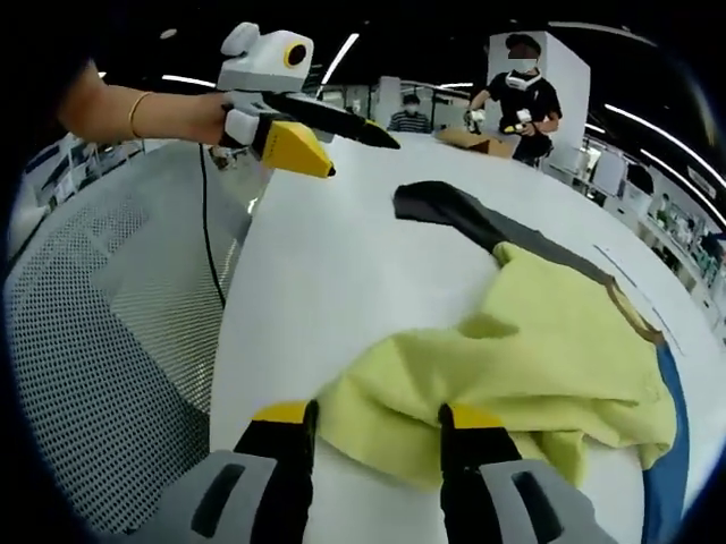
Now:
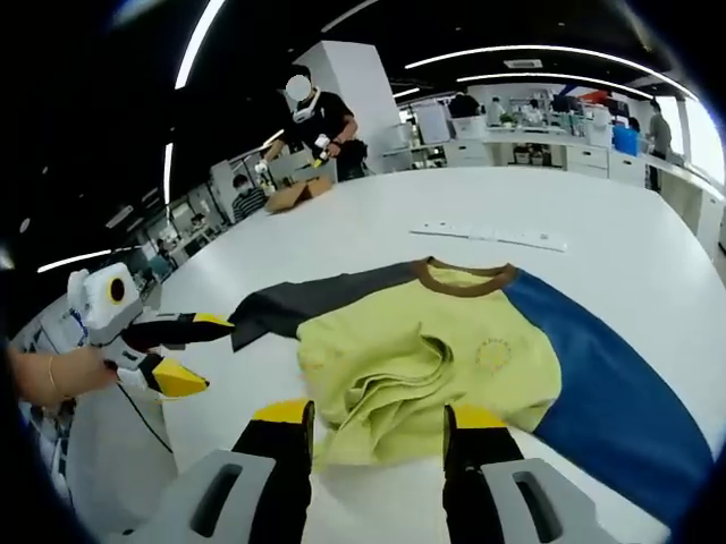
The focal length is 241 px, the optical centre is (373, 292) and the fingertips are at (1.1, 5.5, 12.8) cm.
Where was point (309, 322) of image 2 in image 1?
[514, 247]
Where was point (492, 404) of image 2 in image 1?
[650, 425]
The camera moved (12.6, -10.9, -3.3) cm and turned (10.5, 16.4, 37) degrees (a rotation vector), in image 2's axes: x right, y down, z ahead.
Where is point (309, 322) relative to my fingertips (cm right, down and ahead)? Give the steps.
Match in image 1: (514, 247)
Lens distortion: too large to triangulate
Estimated depth ≈ 31.6 cm
Right of the camera ≈ -8.7 cm
Down from the camera ≈ 4.0 cm
Offset = (right, down, depth) − fingertips = (-8.7, 4.0, 31.6) − (1.1, 5.5, 12.8) = (-9.8, -1.5, 18.8) cm
Would closing now pinch that exact spot? no
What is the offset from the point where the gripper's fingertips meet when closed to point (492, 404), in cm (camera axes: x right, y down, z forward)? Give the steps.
Match in image 1: (650, 425)
Lens distortion: too large to triangulate
Estimated depth ≈ 15.8 cm
Right of the camera ≈ 9.3 cm
Down from the camera ≈ 8.7 cm
Offset = (right, down, depth) − fingertips = (9.3, 8.7, 15.8) − (1.1, 5.5, 12.8) = (8.2, 3.2, 3.0) cm
Would closing now pinch that exact spot? no
